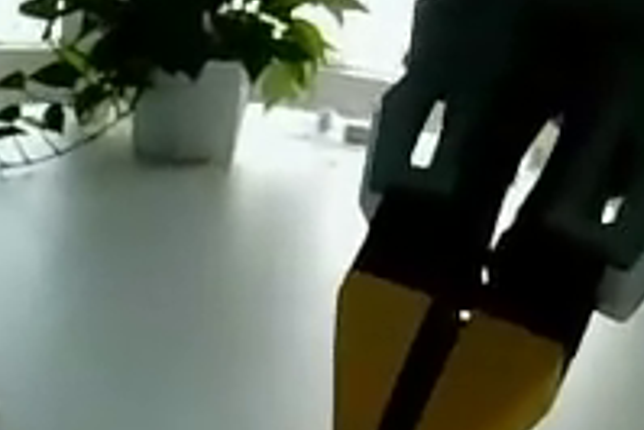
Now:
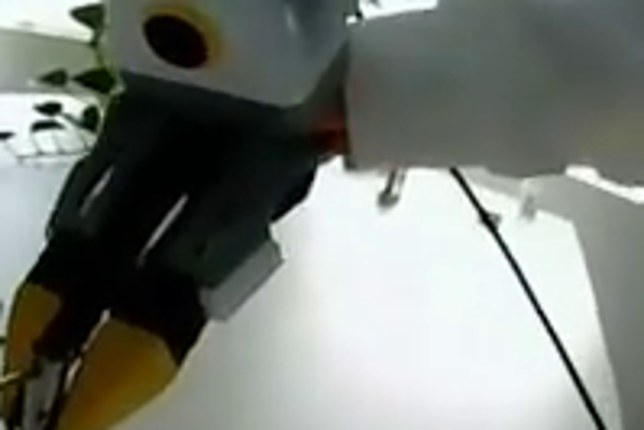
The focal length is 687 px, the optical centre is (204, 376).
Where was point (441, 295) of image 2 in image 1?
hidden
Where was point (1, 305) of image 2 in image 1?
out of view
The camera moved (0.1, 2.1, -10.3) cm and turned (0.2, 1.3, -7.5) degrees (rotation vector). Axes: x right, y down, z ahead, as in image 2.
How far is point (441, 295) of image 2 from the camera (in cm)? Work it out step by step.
Same point in image 1: hidden, so can't triangulate
Depth by eye ≈ 62.1 cm
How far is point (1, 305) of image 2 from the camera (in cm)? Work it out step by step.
Same point in image 1: out of view, so can't triangulate
Depth by eye ≈ 38.0 cm
